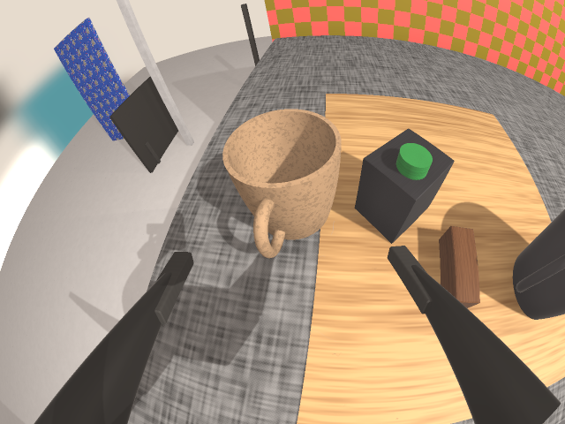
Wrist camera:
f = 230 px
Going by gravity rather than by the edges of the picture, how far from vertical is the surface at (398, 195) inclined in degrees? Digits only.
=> 0
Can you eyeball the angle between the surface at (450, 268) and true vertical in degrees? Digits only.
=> 1
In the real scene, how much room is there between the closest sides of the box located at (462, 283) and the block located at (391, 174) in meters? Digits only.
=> 0.032
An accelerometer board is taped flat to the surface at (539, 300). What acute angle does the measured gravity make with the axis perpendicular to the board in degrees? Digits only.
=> 85
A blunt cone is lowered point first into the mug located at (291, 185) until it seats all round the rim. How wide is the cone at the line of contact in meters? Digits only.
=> 0.083
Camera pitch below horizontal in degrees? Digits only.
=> 56
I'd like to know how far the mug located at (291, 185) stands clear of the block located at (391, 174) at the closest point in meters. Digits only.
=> 0.019
